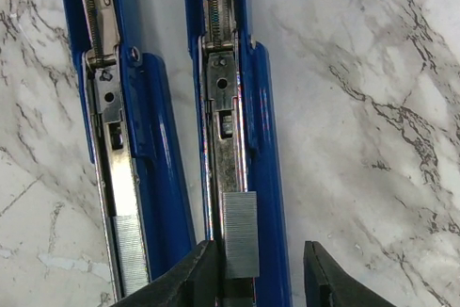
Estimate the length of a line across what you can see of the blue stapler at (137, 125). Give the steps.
True size ≈ 3.5 cm
Edge pixels: (88, 134), (172, 119)
Size in pixels = √((172 − 88)² + (134 − 119)²) = 85 px
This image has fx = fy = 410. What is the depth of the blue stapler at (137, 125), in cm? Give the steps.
Depth = focal length × true size ÷ size in pixels = 410 × 3.5 ÷ 85 = 16.9 cm
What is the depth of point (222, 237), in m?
0.153
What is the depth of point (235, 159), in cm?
15.6
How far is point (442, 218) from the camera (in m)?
0.175
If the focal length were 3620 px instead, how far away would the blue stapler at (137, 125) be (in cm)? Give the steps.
Depth = focal length × true size ÷ size in pixels = 3620 × 3.5 ÷ 85 = 149.1 cm
